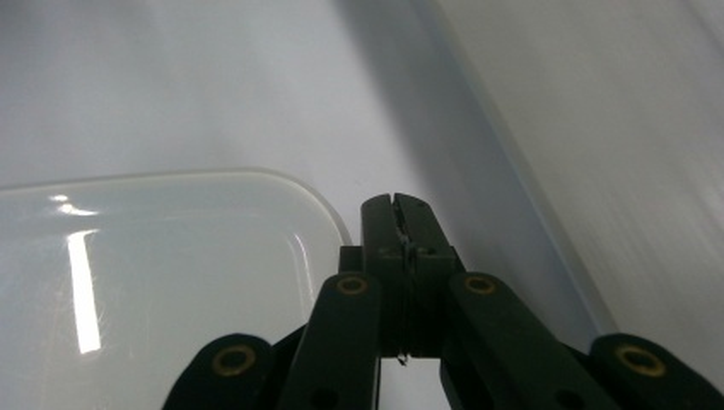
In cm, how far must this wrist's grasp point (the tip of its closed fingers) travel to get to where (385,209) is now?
0.7

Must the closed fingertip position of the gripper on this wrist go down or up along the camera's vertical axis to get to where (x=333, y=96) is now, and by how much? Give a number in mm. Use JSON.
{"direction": "up", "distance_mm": 59}

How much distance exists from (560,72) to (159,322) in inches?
8.36

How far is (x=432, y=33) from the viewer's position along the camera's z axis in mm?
196

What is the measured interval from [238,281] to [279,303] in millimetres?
20

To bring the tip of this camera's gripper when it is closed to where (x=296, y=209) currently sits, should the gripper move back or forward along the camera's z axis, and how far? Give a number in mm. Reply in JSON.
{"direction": "forward", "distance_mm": 53}

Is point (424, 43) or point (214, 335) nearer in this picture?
point (214, 335)

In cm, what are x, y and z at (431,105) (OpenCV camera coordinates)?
(3.5, -4.9, 18.4)

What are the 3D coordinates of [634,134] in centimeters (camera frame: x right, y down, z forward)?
(12.8, -3.3, 17.2)

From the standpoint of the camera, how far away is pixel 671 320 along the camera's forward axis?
0.492ft

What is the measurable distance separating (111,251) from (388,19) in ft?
0.56

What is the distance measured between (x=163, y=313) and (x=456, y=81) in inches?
6.79

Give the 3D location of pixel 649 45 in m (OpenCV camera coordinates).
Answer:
(0.146, -0.081, 0.187)

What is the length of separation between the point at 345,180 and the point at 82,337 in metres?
0.12

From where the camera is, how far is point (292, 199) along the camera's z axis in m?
0.17

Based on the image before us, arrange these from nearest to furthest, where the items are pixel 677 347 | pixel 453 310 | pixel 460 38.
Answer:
pixel 453 310 < pixel 677 347 < pixel 460 38

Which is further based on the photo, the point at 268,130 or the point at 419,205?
the point at 268,130

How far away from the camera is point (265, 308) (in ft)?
0.51

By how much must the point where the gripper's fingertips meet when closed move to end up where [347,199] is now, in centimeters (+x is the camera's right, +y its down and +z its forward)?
(-1.5, -0.9, 5.7)

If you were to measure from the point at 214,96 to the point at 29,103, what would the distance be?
0.08m

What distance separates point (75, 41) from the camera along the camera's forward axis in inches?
7.01

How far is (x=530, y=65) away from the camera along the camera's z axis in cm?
17.8

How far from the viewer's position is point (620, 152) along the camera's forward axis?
16.9 centimetres

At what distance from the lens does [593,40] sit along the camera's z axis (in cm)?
18.5

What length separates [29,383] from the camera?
14.0 centimetres

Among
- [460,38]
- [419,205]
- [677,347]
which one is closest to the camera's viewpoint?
[419,205]

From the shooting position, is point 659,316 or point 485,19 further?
point 485,19
